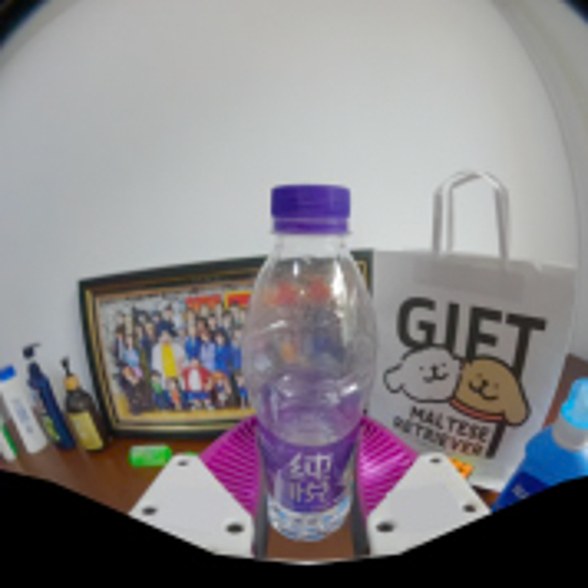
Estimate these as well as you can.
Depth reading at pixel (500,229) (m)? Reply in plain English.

0.258m from the camera.

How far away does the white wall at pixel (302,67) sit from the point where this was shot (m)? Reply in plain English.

About 0.508m.

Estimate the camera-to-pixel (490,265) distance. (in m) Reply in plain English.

Roughly 0.275m from the viewpoint.

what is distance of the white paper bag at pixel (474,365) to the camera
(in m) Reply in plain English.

That's 0.307m.

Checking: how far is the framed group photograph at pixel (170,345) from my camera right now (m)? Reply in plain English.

It's about 0.509m away.

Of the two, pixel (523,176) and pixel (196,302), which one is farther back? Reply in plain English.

Pixel (523,176) lies farther out.

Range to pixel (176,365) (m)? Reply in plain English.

Approximately 0.509m.

